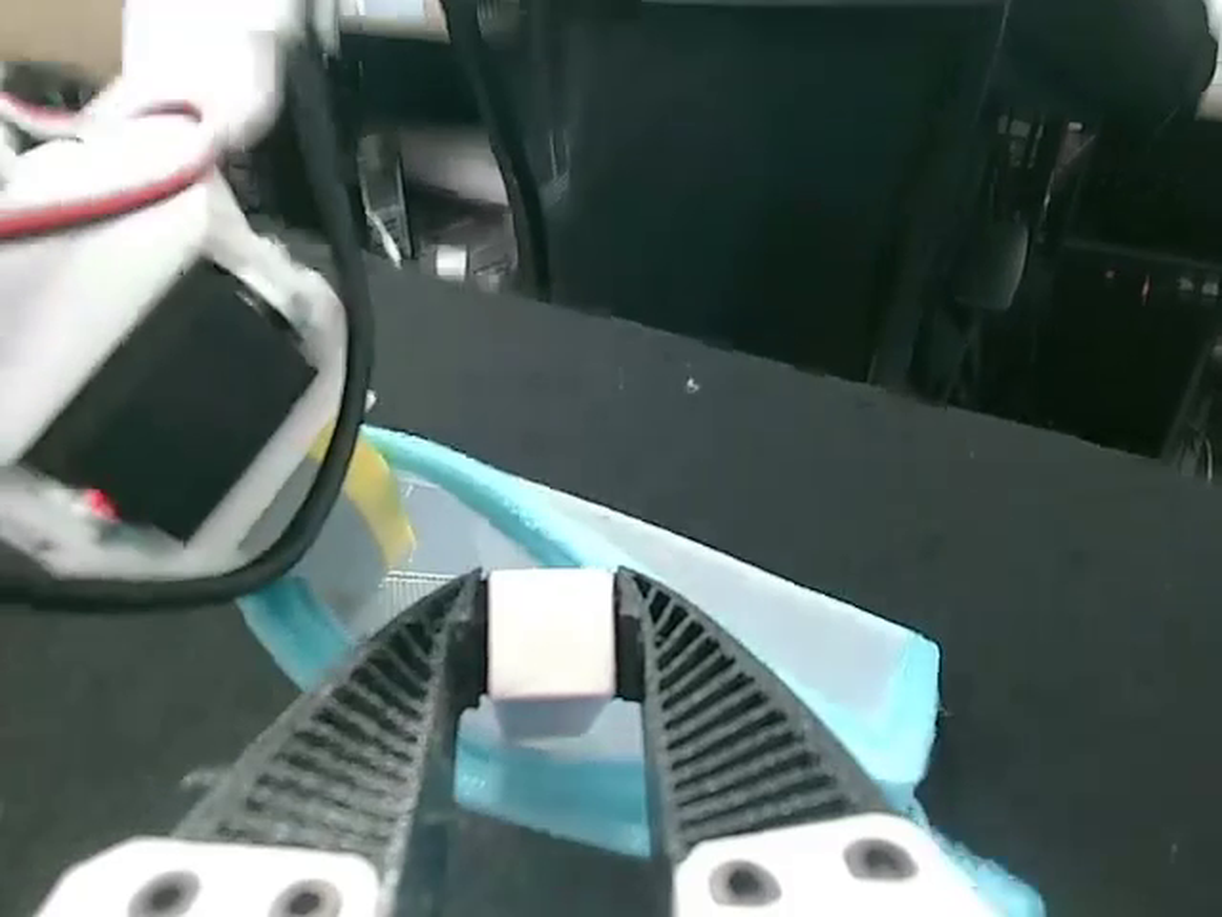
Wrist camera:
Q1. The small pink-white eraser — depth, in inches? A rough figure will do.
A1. 5

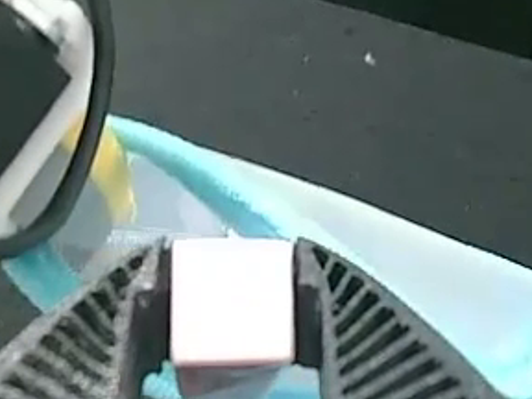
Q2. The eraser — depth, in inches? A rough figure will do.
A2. 5

